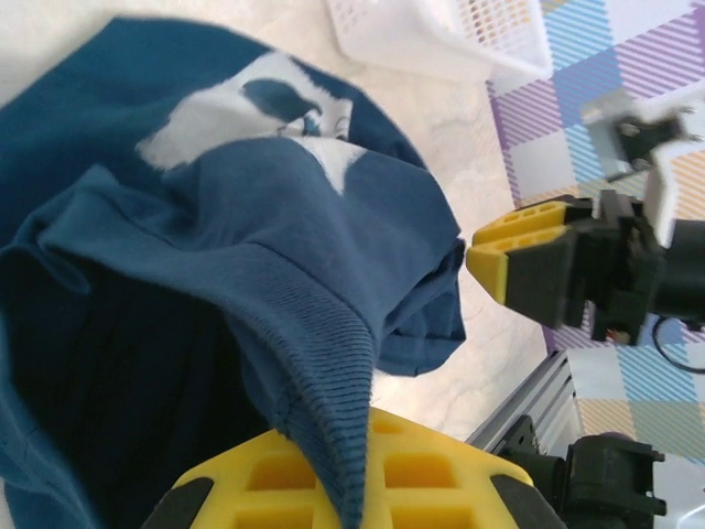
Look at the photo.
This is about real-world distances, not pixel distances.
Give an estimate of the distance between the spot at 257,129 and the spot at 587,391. About 69.4 centimeters.
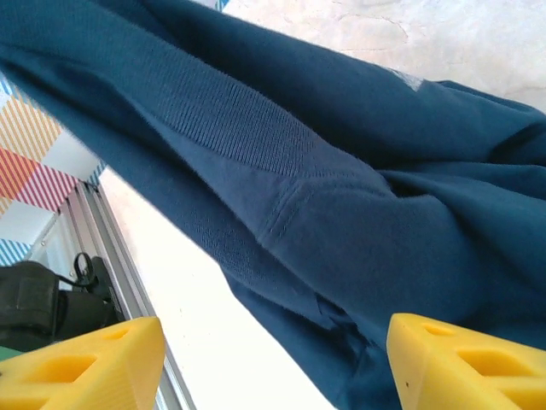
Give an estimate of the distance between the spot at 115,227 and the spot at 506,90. About 51.6 centimeters.
